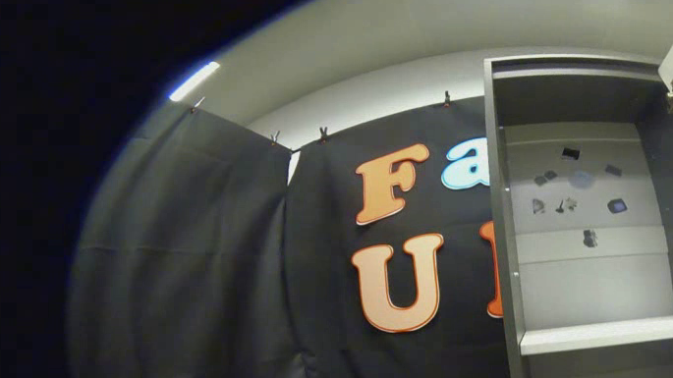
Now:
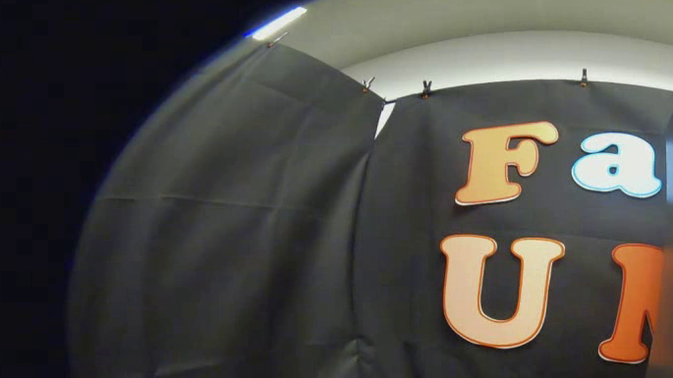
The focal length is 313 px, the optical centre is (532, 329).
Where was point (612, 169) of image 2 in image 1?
[472, 168]
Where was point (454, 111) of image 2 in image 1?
[347, 149]
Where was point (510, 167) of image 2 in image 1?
[394, 186]
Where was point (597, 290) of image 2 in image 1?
[474, 263]
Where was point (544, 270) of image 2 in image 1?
[431, 258]
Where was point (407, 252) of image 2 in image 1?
[327, 272]
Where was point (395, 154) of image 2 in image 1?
[306, 194]
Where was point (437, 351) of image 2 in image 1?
[366, 349]
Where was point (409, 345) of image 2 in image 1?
[343, 347]
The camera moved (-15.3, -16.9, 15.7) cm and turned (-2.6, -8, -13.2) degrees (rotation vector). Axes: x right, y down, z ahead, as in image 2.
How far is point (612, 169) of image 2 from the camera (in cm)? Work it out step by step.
Match in image 1: (472, 168)
Lens distortion: too large to triangulate
Estimated depth: about 76.8 cm
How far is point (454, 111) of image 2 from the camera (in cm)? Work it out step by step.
Match in image 1: (347, 149)
Lens distortion: too large to triangulate
Estimated depth: about 80.5 cm
